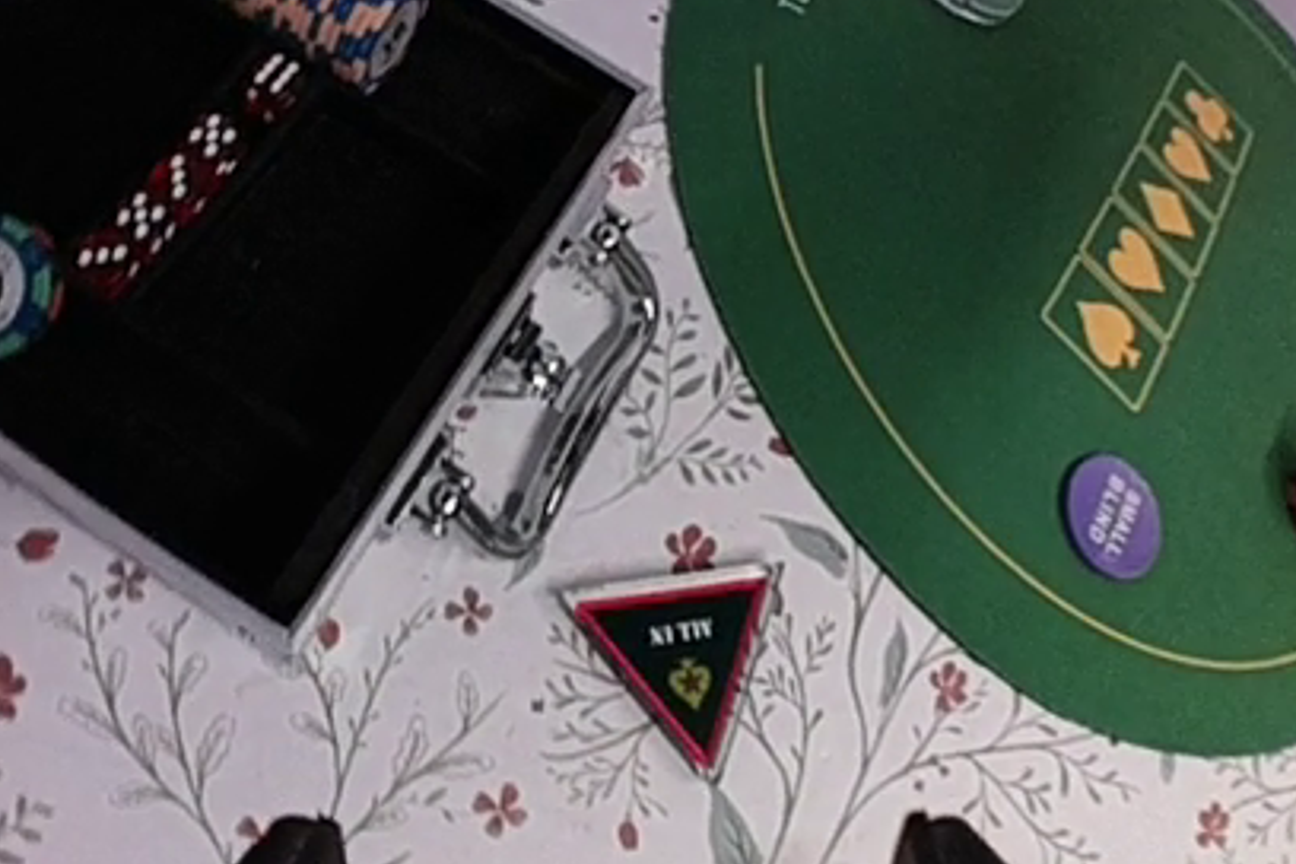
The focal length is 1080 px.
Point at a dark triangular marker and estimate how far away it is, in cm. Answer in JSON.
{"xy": [678, 636], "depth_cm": 29.5}
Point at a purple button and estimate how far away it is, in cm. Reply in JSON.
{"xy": [1110, 503], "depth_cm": 36.3}
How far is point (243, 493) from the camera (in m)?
0.27
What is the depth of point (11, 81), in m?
0.29
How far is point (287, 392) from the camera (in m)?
0.28
